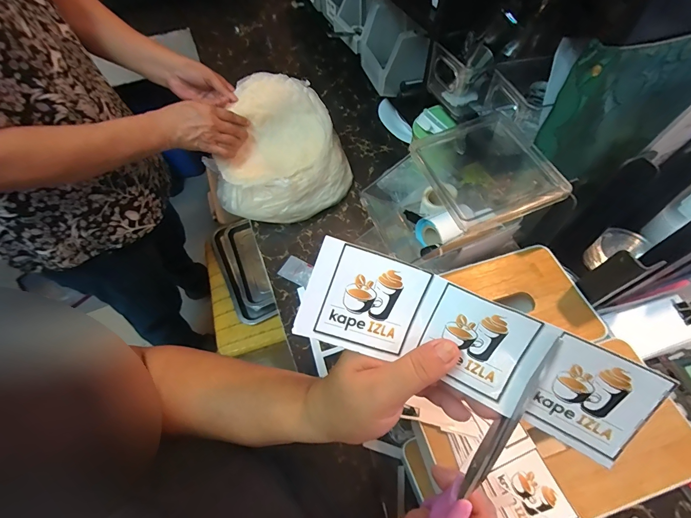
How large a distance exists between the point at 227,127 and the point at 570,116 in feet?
1.635

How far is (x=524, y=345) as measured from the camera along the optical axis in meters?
0.189

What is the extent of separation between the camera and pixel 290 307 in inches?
21.70

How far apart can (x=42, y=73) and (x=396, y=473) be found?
0.728m

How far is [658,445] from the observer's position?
308 mm

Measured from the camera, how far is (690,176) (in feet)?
1.496

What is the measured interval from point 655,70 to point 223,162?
620 millimetres

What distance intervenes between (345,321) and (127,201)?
0.595 meters

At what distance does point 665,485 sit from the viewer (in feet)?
0.958

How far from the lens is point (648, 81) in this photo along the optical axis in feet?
1.103

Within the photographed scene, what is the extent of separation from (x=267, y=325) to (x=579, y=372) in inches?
30.39

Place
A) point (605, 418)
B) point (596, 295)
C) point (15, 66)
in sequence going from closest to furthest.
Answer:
1. point (605, 418)
2. point (596, 295)
3. point (15, 66)

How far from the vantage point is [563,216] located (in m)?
0.469

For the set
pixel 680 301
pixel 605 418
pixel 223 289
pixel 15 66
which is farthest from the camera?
pixel 223 289

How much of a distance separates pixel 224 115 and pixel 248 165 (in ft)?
0.300

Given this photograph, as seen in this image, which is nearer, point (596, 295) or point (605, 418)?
point (605, 418)

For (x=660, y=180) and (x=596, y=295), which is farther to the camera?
(x=660, y=180)

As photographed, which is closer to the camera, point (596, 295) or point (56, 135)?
point (596, 295)

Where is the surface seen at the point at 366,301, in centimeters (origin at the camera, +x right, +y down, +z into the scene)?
(1.2, 2.5, 19.6)

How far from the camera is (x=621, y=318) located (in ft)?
1.634

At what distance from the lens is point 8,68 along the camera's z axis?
447 millimetres

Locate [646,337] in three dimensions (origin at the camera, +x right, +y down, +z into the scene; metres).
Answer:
(0.432, 0.113, 0.487)

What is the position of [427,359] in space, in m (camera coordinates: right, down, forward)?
(0.045, 0.056, 0.188)
